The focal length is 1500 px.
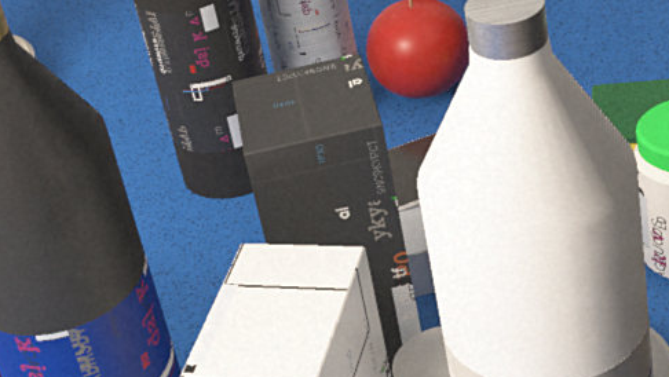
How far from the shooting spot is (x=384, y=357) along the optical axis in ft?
2.412

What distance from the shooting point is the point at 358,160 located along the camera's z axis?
0.741 metres

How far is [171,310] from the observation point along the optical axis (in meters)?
0.956

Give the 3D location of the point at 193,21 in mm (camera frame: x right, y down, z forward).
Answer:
(-91, -108, 962)

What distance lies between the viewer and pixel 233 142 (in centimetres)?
101.8

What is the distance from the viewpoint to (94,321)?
711mm

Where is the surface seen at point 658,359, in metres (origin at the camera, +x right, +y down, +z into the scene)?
(0.174, 0.092, 0.828)

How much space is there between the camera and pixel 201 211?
103.8 centimetres

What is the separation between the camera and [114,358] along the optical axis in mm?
727

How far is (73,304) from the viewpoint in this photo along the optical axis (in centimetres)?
70.1

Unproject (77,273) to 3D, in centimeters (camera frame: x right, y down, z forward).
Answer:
(-11.9, 3.9, 69.4)

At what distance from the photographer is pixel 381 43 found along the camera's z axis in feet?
3.514
